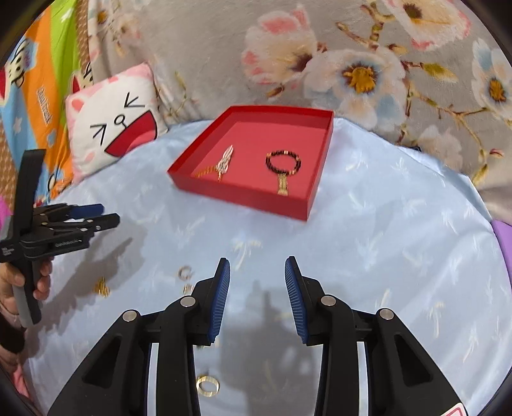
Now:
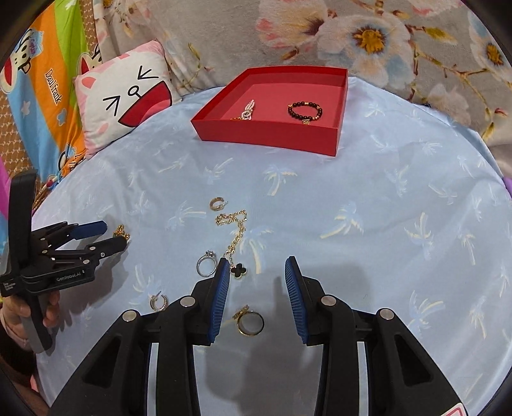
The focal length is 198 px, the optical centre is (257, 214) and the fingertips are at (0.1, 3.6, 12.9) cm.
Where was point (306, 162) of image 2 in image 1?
[275, 230]
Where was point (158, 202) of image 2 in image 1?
[134, 259]
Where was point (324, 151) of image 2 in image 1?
[295, 215]
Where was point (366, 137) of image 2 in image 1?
[343, 196]
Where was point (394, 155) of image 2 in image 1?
[370, 218]
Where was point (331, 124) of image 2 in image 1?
[306, 188]
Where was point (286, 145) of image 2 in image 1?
[258, 206]
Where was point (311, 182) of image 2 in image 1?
[276, 256]
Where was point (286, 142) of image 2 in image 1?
[259, 204]
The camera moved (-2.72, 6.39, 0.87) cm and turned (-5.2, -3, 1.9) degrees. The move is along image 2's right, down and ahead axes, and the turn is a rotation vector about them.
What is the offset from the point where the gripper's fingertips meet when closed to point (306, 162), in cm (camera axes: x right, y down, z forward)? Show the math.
Same point in image 1: (275, 230)
Lens distortion: small
With the camera's turn undone = (275, 230) rotated by (5.2, 3, -1.9) degrees = (286, 211)
Shift in y = 211 − 162 = 49 px
Pixels from centre = 211 − 214 = -3 px
Depth = (focal length × move down − pixels from centre × move ahead) ÷ shift = (198 × 6.39 − (-3) × 0.87) ÷ 49 = (1265.22 − (-2.61)) ÷ 49 = 1267.83 ÷ 49 = 25.9 cm
Right of the camera ≈ 6.8 cm
Down from the camera ≈ -7.2 cm
Offset = (right, down, depth) − fingertips = (6.8, -7.2, 25.9) − (0.1, 3.6, 12.9) = (6.7, -10.8, 13.0) cm
Between the fingers? no
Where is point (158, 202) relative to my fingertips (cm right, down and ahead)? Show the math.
Same point in image 1: (134, 259)
Lens distortion: too large to triangulate
Estimated depth ≈ 24.2 cm
Right of the camera ≈ -13.1 cm
Down from the camera ≈ -1.6 cm
Offset = (right, down, depth) − fingertips = (-13.1, -1.6, 24.2) − (0.1, 3.6, 12.9) = (-13.2, -5.2, 11.3) cm
Between the fingers? no
